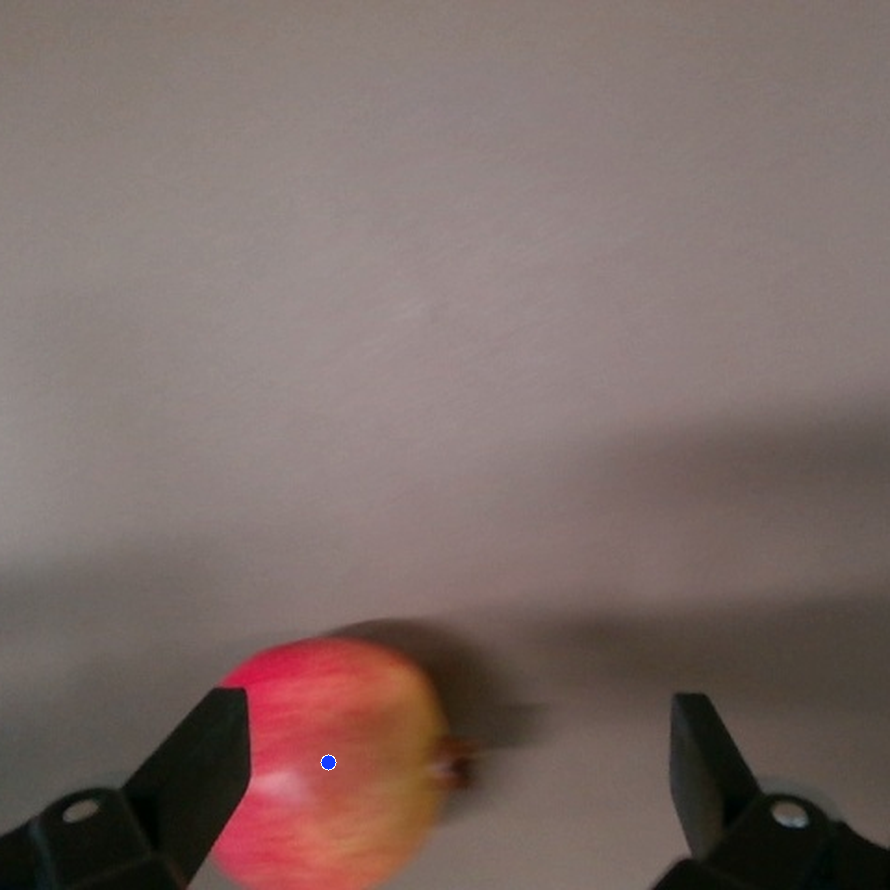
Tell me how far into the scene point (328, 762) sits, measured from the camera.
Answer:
I'd say 19 centimeters.
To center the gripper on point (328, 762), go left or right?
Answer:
Left, no doubt.
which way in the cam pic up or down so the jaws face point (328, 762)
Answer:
The gripper should go down.
